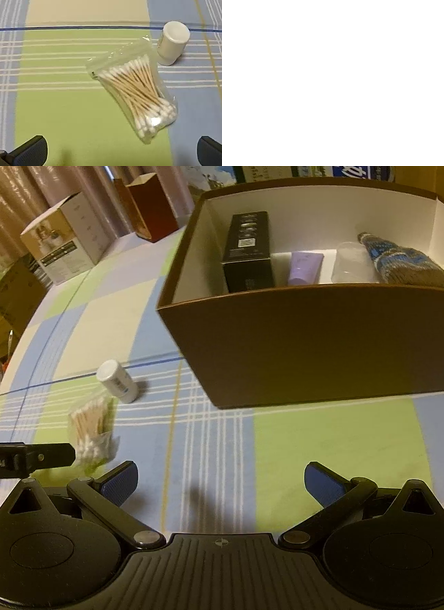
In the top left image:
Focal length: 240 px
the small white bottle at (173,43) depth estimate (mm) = 224
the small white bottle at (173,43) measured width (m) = 0.025
